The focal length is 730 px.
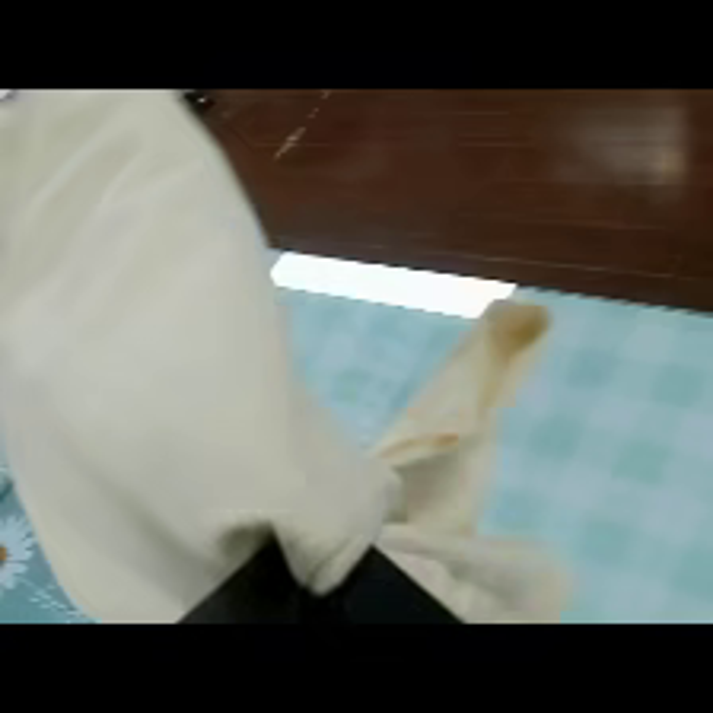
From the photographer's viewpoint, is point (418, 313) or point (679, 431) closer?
point (679, 431)

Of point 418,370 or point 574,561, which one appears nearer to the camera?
point 574,561

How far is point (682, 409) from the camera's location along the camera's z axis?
0.62m

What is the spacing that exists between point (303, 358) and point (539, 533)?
1.076ft

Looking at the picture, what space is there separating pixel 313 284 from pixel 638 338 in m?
0.38

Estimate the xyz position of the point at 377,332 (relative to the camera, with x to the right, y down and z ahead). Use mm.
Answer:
(74, -71, 797)

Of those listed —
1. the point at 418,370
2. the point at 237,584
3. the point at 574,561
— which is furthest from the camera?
the point at 418,370

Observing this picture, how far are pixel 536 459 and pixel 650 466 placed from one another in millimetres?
92

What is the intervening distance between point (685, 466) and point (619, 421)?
6.5 cm

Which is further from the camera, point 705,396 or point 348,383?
point 348,383

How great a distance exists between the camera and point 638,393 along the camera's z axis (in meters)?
0.64

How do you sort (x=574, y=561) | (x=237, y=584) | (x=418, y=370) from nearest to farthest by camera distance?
(x=237, y=584), (x=574, y=561), (x=418, y=370)

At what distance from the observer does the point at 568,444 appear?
0.64 m

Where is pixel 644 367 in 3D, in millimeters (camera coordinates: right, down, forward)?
(297, -27, 649)

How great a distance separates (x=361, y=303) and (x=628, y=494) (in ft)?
1.17

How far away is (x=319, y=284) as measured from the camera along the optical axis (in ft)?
2.88

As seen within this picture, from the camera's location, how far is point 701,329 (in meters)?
0.64

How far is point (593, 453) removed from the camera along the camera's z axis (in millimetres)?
629

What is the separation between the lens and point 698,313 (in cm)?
65.5

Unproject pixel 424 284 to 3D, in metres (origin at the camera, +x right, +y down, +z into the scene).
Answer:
(0.127, -0.125, 0.806)

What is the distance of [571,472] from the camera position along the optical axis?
62.9 centimetres

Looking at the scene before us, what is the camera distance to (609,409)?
643 millimetres

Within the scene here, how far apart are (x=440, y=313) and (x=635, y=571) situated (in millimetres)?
325
